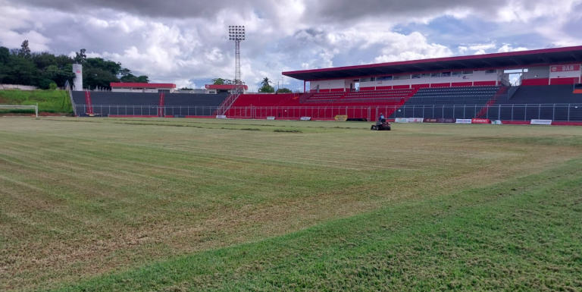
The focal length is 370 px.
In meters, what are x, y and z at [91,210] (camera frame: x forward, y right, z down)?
(5.61, -2.99, 0.97)

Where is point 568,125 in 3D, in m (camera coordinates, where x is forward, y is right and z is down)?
(39.56, 29.40, -2.17)

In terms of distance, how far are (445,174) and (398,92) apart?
5771cm

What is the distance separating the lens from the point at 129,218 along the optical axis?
17.1ft

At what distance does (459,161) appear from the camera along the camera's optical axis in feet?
35.8

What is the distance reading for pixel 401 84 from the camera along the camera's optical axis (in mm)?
67000

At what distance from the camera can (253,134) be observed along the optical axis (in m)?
22.9

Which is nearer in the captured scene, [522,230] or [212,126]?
[522,230]

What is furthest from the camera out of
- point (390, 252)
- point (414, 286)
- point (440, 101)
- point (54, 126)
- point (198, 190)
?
point (440, 101)

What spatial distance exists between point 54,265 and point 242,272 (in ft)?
6.18

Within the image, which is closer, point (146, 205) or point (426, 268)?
point (426, 268)

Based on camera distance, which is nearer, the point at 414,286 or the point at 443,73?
the point at 414,286

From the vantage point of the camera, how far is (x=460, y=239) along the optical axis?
4.29 m

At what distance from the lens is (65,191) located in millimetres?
6812

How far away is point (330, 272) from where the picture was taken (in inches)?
138

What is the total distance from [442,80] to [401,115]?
1346cm

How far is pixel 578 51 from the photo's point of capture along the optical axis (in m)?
47.2

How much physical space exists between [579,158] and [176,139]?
16.3 meters

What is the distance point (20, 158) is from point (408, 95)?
57053 millimetres

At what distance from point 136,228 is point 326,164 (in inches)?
247

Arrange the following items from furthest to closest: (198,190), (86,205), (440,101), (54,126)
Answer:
1. (440,101)
2. (54,126)
3. (198,190)
4. (86,205)

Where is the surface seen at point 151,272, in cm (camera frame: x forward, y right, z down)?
(354, -132, 120)

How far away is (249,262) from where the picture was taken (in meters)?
3.74
